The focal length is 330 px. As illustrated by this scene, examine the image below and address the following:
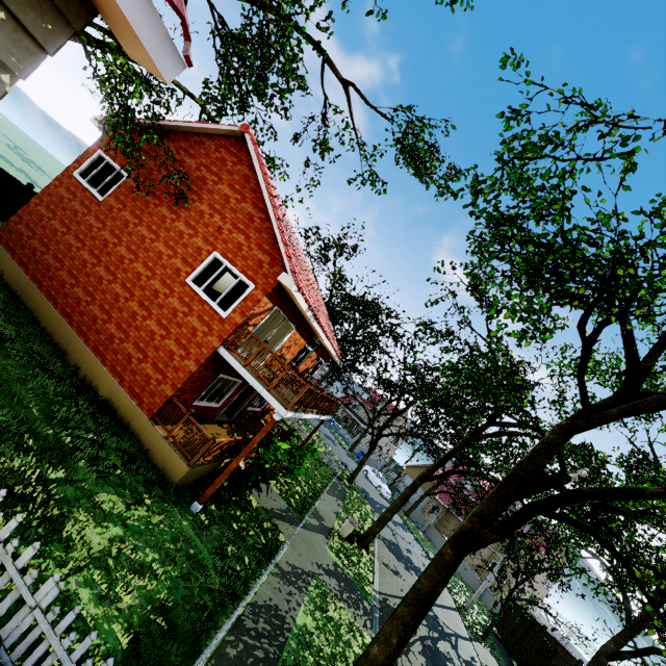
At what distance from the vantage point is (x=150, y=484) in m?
8.88

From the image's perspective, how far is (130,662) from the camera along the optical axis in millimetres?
5188

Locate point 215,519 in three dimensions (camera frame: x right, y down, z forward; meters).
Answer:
(-3.44, 5.50, 9.80)

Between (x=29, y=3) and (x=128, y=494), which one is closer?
(x=29, y=3)

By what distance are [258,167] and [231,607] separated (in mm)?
12562

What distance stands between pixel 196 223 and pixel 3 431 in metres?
7.76

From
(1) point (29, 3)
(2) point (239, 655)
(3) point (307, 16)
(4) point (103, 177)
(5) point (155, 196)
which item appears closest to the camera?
(1) point (29, 3)

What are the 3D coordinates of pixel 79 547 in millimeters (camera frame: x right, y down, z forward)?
(-4589, 3892, 6031)

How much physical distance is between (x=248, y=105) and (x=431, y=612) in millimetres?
25988

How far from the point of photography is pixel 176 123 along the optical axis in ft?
40.8

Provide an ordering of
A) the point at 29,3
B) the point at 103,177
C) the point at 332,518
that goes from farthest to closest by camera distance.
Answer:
the point at 332,518, the point at 103,177, the point at 29,3

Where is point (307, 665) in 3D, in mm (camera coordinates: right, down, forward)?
(-612, 7984, 7996)

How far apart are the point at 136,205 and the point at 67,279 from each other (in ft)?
11.6

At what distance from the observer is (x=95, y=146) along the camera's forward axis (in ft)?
42.9

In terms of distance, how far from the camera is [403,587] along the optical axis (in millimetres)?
17594

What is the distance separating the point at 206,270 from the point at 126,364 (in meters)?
8.66

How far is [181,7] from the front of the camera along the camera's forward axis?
222 cm

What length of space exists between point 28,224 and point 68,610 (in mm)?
13325

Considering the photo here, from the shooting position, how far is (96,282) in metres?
11.4

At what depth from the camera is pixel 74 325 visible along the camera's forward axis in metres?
11.1

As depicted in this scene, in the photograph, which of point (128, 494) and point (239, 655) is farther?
point (128, 494)

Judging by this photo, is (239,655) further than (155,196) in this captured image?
No

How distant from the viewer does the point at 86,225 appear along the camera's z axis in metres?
12.1
